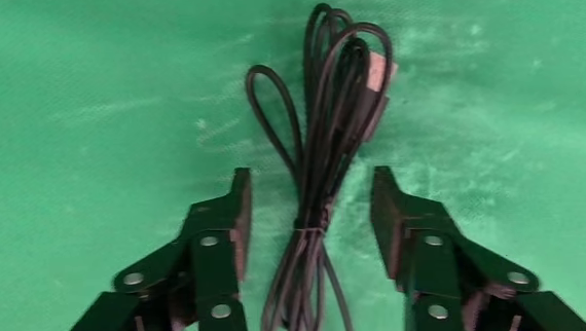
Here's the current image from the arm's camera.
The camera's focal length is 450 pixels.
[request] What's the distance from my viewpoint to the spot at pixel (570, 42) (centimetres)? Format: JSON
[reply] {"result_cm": 18.2}
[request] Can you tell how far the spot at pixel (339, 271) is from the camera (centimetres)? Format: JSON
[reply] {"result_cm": 18.7}
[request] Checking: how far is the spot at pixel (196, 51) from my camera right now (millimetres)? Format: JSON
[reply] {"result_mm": 162}
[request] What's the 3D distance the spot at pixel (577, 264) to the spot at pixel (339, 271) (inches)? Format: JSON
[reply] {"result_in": 4.3}
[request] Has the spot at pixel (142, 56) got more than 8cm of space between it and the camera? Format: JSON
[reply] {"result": true}
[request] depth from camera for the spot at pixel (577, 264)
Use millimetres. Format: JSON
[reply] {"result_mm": 202}
